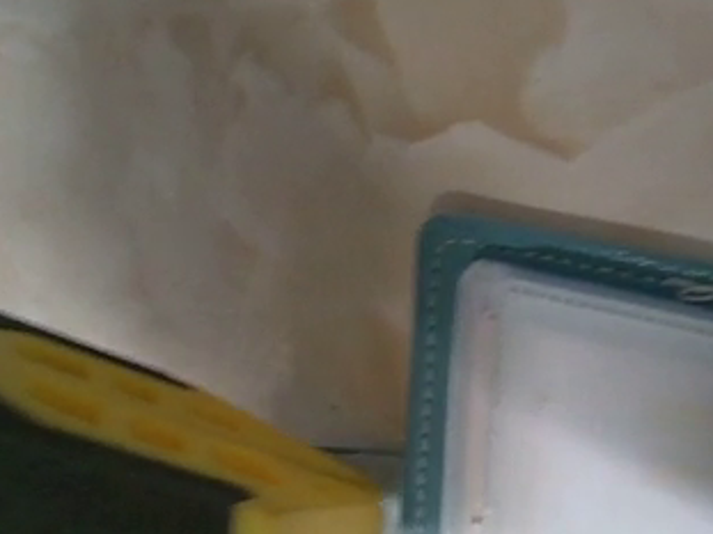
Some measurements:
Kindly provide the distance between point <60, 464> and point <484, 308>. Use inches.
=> About 2.3 in.
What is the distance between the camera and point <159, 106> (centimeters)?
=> About 17.3 cm.
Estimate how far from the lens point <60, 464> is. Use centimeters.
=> About 9.7 cm.
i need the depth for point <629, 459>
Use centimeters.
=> About 11.3 cm.
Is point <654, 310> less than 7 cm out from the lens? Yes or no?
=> No.
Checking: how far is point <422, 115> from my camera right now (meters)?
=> About 0.136 m.
